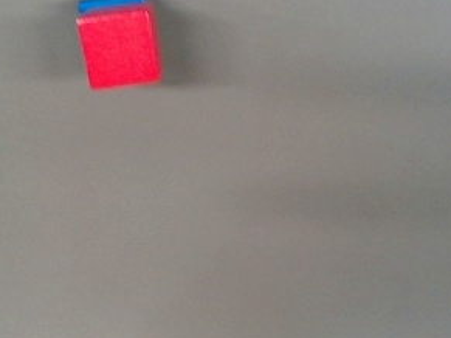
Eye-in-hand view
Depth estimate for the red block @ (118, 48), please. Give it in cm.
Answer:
The depth of the red block @ (118, 48) is 41.0cm.
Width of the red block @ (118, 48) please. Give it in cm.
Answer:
The red block @ (118, 48) is approximately 5.1cm in width.
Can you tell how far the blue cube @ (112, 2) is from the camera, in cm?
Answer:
From the lens, the blue cube @ (112, 2) is about 43.8cm away.
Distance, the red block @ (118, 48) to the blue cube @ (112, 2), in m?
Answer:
The red block @ (118, 48) and the blue cube @ (112, 2) are 0.051m apart.
